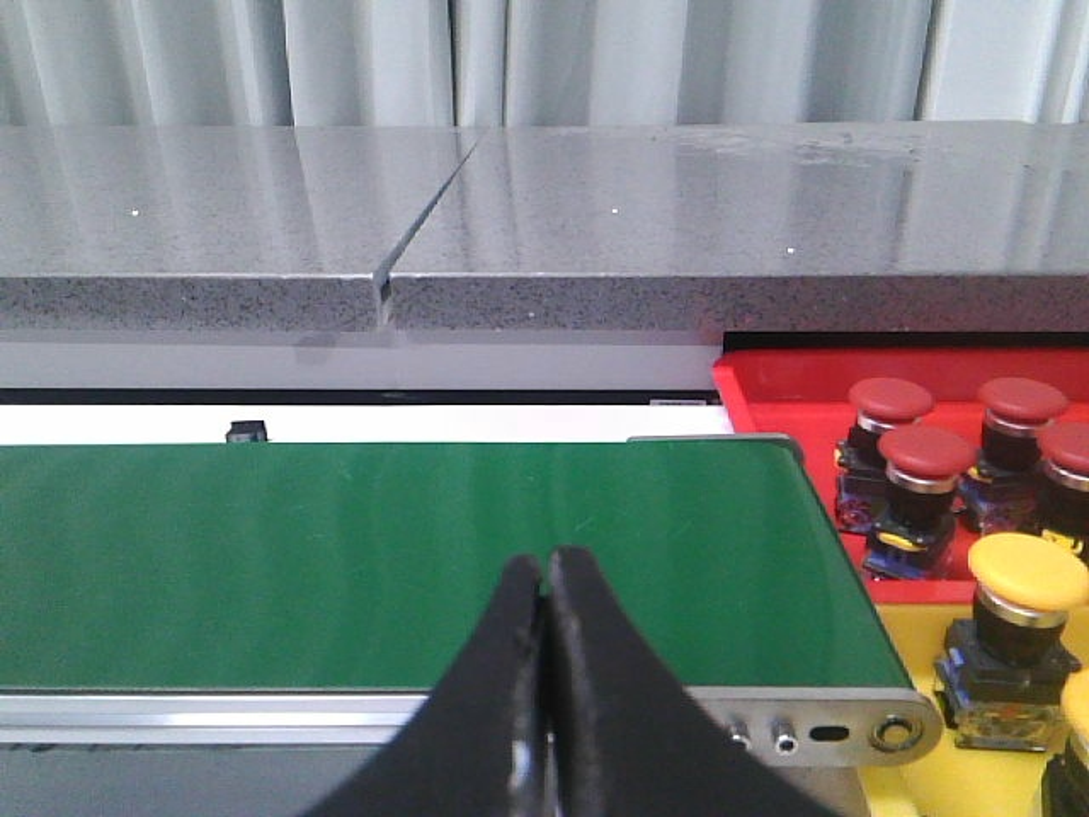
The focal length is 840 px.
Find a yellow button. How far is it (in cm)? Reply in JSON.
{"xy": [1076, 693], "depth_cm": 23.9}
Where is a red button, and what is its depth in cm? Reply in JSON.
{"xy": [928, 451], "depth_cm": 35.5}
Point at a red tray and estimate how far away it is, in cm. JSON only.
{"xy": [776, 390], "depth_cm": 55.7}
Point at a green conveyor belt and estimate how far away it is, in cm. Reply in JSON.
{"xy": [262, 565], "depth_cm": 30.9}
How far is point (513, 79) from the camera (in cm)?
106.6
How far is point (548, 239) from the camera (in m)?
0.594
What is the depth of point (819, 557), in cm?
30.8
